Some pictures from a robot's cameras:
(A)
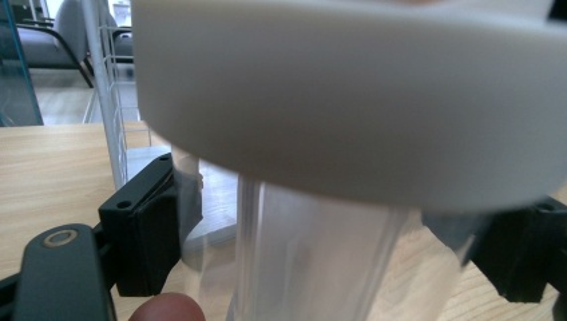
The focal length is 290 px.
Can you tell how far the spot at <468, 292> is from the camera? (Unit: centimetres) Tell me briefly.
I'd estimate 21.1 centimeters.

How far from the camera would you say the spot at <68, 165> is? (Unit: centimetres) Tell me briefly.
The spot at <68, 165> sits about 30.6 centimeters away.

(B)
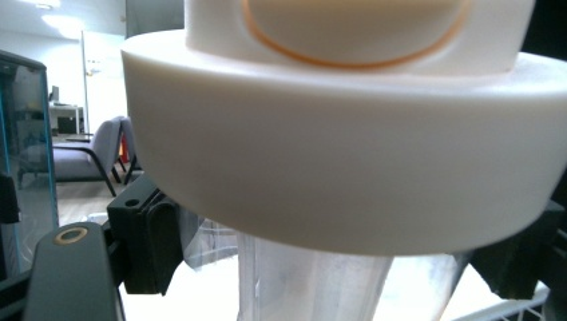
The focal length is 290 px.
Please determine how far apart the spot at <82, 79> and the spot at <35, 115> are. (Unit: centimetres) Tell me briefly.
They're about 360.0 centimeters apart.

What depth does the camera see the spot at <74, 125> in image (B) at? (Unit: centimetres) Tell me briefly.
The spot at <74, 125> in image (B) sits about 421.2 centimeters away.

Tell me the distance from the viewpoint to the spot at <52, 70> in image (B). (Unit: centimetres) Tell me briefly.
Approximately 417.3 centimeters.

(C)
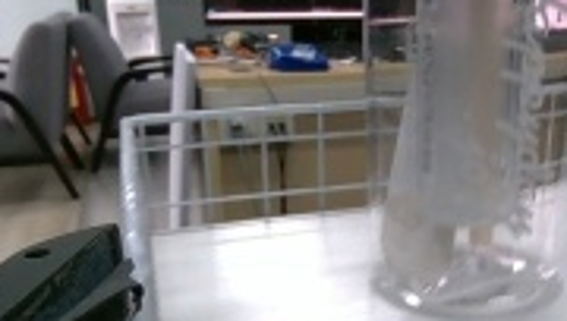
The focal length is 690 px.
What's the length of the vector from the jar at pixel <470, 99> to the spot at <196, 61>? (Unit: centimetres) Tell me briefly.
It's about 162.5 centimeters.

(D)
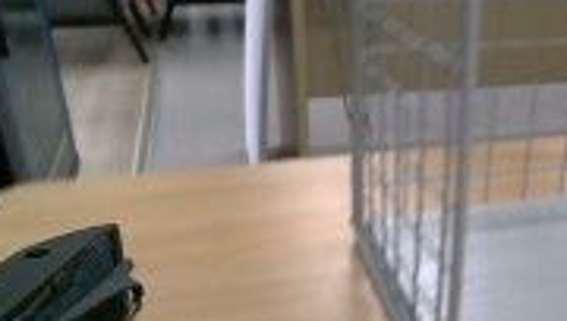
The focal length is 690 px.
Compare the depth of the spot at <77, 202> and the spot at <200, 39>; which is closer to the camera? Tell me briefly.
The spot at <77, 202> sits closer.

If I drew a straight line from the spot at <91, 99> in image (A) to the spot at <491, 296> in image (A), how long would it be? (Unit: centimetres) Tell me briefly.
Looks like 303.1 centimeters.

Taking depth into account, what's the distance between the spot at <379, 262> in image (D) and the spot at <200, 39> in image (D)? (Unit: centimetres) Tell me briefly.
Approximately 352.2 centimeters.

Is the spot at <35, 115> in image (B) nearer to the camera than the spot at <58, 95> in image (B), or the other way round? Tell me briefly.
The spot at <35, 115> in image (B), I think.

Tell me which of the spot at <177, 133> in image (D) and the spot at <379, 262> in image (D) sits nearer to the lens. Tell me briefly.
The spot at <379, 262> in image (D) is closer to the camera.

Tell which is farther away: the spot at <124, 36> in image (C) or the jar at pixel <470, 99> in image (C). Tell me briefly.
I'd go with the spot at <124, 36> in image (C).

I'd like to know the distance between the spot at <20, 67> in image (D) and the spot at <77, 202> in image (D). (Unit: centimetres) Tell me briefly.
About 125.6 centimeters.

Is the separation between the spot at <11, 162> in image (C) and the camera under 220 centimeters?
no

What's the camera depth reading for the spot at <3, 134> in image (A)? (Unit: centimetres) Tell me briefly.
Roughly 35.1 centimeters from the viewpoint.

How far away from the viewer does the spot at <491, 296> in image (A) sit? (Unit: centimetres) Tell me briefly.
Looks like 21.0 centimeters.

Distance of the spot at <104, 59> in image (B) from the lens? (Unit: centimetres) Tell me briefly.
Somewhere near 439.3 centimeters.

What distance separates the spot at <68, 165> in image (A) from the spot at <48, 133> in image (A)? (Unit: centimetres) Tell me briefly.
Looks like 10.2 centimeters.

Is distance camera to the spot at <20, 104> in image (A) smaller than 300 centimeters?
yes

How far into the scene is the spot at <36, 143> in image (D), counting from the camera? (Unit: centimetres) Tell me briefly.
I'd estimate 169.9 centimeters.

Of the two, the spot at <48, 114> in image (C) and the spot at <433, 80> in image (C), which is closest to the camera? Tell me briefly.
The spot at <433, 80> in image (C) is closer to the camera.

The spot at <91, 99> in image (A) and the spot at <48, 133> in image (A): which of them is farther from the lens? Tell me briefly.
The spot at <91, 99> in image (A) is further away.

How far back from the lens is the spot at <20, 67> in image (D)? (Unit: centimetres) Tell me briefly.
That's 163.5 centimeters.

